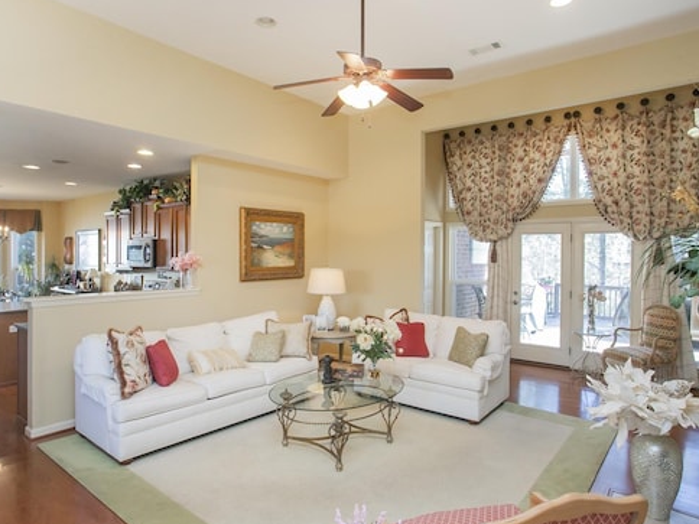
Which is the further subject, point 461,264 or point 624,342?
point 461,264

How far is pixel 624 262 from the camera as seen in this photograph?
5993 millimetres

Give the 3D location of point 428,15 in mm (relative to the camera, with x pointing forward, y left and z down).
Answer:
(3867, -684, -2171)

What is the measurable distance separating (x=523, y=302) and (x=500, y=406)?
2.35m

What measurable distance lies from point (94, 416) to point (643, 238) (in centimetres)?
630

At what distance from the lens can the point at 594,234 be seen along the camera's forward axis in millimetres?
6171

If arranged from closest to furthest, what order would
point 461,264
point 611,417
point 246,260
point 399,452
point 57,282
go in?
point 611,417
point 399,452
point 246,260
point 461,264
point 57,282

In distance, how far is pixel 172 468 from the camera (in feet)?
10.9

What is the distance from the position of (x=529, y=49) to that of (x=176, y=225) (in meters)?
4.72

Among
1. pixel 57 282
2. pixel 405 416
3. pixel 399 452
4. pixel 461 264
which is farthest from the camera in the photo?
pixel 57 282

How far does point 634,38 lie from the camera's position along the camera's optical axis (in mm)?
4402

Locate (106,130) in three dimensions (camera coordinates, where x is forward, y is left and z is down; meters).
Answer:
(3.95, 2.25, -1.22)

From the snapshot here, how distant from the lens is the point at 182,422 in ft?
12.1

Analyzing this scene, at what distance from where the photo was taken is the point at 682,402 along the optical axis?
8.34ft

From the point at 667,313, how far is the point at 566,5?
3634 millimetres

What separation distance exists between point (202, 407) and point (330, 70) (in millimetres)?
3732

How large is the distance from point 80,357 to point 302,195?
366 cm

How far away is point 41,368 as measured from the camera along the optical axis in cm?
392

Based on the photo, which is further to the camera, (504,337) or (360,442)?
(504,337)

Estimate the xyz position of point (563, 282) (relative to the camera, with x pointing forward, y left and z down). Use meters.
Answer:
(6.39, -3.01, 0.28)

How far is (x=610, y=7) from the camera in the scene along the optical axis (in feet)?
12.5

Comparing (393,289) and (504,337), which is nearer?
(504,337)

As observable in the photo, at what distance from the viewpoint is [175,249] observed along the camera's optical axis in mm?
5937
